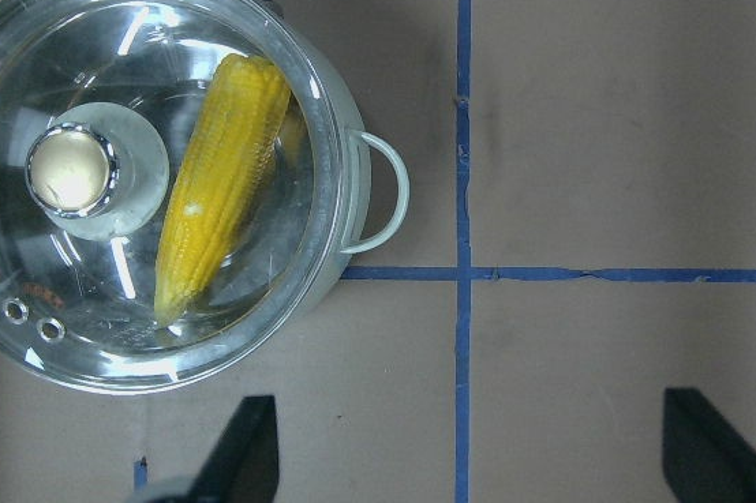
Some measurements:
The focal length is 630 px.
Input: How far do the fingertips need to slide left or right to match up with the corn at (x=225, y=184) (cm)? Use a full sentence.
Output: With respect to the gripper tips, the lateral displacement of the corn at (x=225, y=184) is 13 cm left.
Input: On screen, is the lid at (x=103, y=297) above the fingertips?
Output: Yes.
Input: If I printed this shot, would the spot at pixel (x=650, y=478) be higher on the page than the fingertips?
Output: No.
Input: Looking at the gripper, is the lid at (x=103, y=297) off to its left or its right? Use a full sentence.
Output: The lateral correction needed for the lid at (x=103, y=297) is to the left.
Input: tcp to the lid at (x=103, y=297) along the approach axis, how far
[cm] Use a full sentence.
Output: In the gripper's forward direction, the gap from the tips to the lid at (x=103, y=297) measures 25 cm.
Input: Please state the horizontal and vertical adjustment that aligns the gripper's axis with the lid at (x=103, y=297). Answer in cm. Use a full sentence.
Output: To line the gripper up with the lid at (x=103, y=297) in its own frame, it should move 22 cm left and 5 cm down.
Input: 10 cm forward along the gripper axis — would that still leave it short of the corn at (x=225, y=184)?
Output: Yes.
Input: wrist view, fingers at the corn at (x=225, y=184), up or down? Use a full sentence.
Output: From the wrist cam's viewpoint, getting the tool on the corn at (x=225, y=184) means going up.
